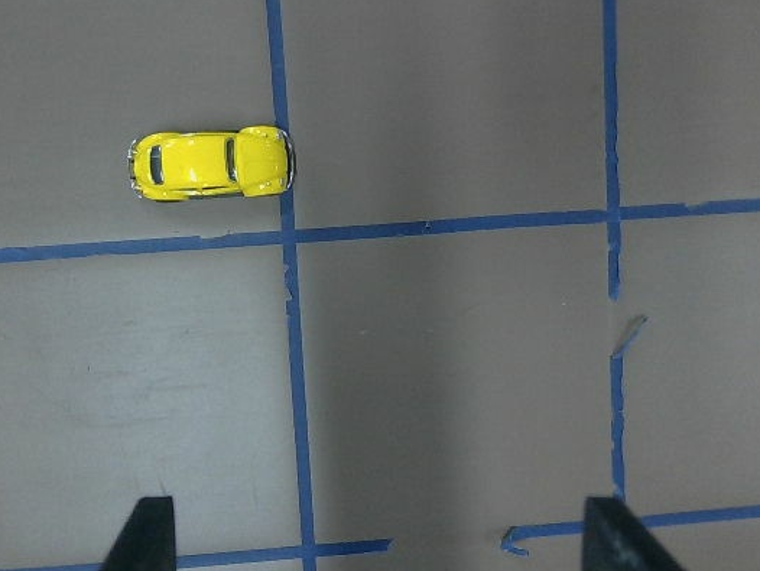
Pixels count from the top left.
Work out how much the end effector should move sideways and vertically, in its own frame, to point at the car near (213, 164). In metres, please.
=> 0.087 m to the left, 0.097 m up.
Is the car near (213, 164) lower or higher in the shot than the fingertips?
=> Higher.
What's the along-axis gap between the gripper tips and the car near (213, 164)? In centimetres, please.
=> 29.5 cm.
